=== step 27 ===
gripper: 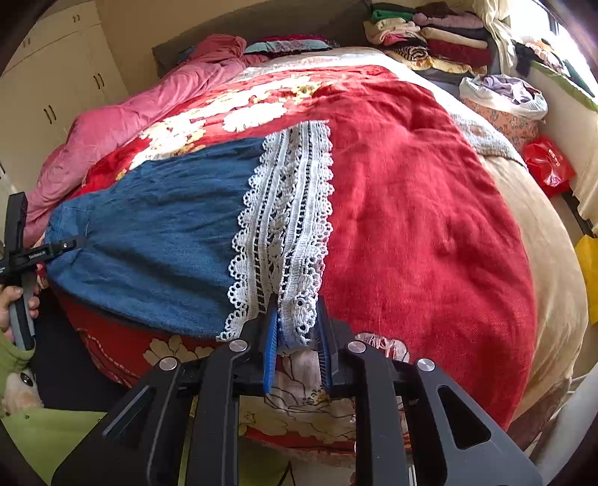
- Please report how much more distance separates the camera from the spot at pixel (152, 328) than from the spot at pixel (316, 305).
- Around 4.2 cm
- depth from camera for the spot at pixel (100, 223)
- Around 22.7 cm
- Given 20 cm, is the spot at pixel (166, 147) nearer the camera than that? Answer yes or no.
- No
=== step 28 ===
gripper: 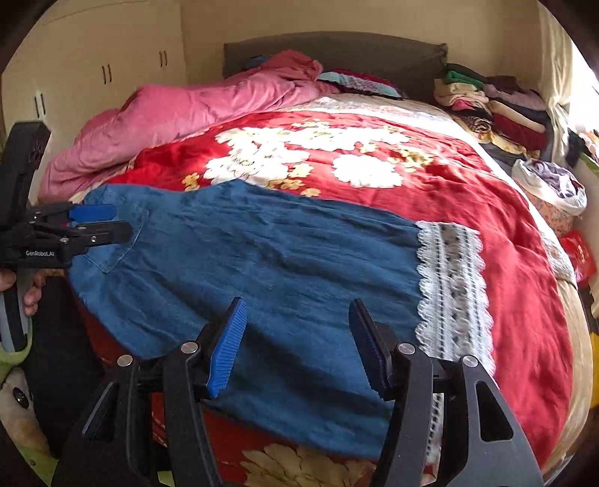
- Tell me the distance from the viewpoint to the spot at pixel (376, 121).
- Around 57.8 cm
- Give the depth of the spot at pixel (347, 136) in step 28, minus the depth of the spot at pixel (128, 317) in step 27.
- 28.3 cm
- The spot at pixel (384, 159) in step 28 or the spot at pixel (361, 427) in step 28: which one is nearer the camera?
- The spot at pixel (361, 427) in step 28
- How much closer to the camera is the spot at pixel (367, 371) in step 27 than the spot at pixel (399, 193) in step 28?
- 21.7 cm
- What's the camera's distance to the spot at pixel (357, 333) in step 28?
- Around 9.8 cm
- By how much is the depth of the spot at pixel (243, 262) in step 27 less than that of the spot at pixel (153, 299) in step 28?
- 3.0 cm
